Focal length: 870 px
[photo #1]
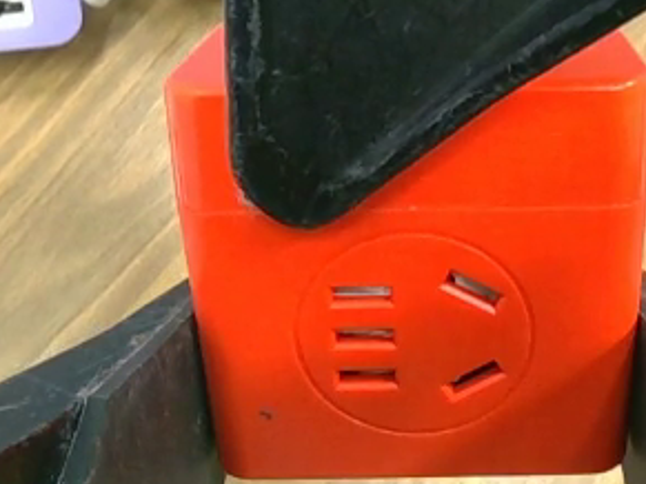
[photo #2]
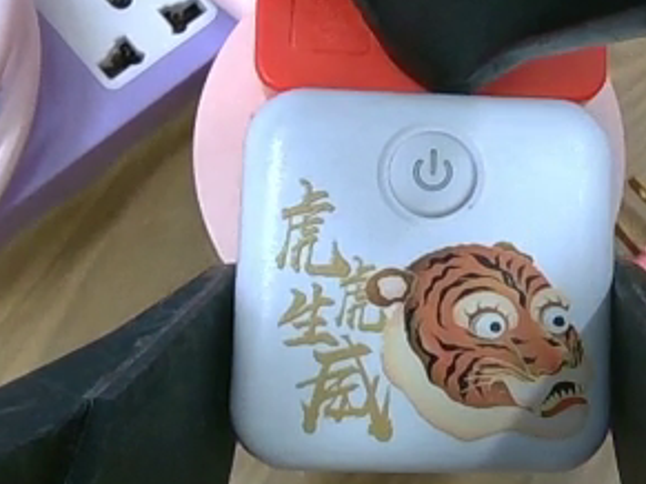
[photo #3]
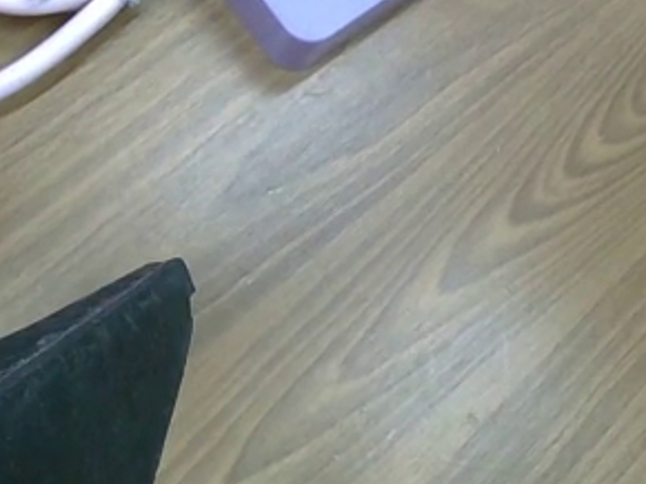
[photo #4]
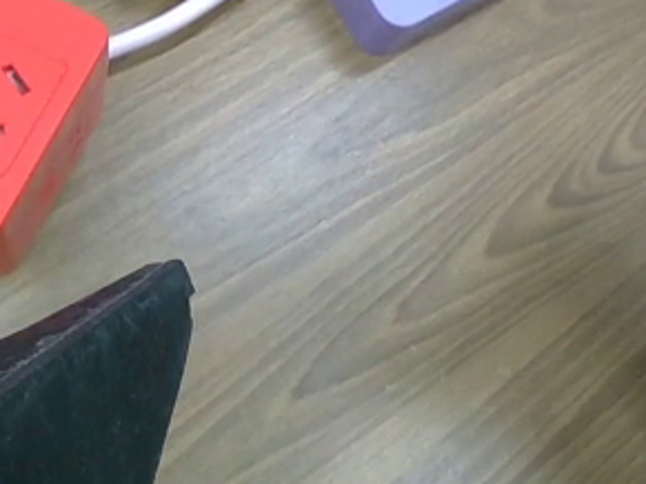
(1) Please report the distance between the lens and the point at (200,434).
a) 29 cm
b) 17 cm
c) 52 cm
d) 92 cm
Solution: a
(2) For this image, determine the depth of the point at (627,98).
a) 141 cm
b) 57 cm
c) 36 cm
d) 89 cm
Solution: c
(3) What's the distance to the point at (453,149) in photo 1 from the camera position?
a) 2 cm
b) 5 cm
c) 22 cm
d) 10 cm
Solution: d
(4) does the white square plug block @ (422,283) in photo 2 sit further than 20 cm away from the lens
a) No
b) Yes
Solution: a
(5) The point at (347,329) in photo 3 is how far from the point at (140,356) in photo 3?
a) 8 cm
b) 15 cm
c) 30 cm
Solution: b
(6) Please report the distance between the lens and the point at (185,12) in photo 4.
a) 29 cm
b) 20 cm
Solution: a
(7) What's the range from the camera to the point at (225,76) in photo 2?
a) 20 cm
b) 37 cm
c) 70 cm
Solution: a
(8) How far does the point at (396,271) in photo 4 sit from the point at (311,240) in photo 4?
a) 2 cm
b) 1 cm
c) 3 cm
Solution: c
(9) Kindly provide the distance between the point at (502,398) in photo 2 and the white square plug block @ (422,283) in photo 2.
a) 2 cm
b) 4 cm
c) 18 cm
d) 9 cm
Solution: a
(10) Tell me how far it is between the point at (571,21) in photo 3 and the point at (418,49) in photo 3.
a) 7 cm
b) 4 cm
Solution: a
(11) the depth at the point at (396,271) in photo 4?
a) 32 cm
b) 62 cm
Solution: a
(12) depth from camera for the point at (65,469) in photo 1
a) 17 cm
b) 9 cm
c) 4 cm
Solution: b
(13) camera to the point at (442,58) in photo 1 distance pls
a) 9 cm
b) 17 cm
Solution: a
